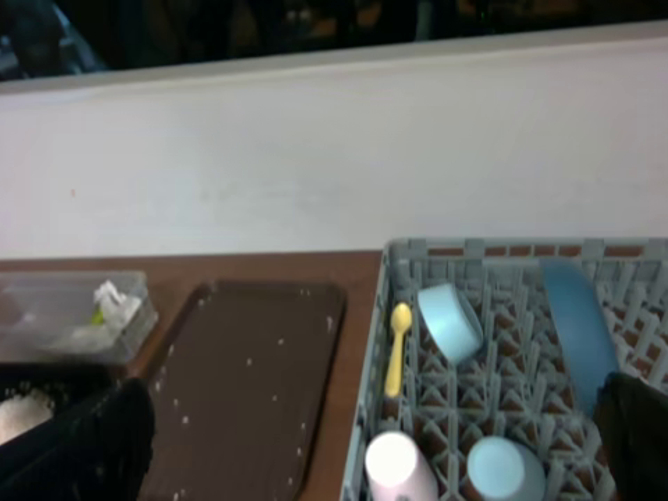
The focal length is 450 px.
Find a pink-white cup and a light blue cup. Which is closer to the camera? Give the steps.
Pink-white cup: pixel (395, 466), depth: about 46.5 cm
Light blue cup: pixel (446, 308), depth: about 61.4 cm
Comparison: 46.5 < 61.4
Closer: pink-white cup
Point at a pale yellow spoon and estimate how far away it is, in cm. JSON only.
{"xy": [402, 317], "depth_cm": 71.4}
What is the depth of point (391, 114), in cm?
74.1
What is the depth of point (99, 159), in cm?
85.6
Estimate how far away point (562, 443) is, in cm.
55.6
